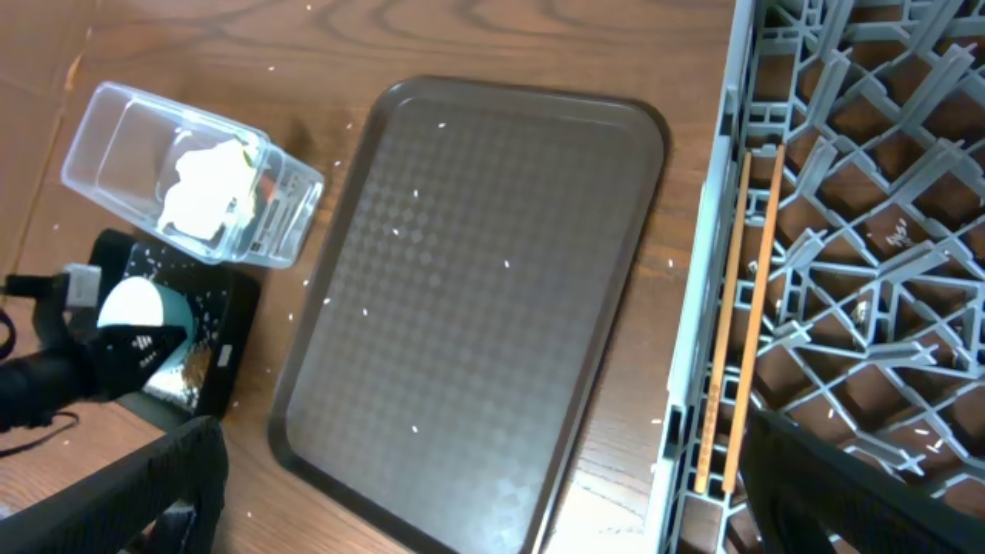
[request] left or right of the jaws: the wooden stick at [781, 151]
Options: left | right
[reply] right
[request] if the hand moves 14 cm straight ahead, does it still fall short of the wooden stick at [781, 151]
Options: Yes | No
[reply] Yes
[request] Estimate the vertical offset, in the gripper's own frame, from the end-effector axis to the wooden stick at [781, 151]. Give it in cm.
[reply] 0.5 cm up
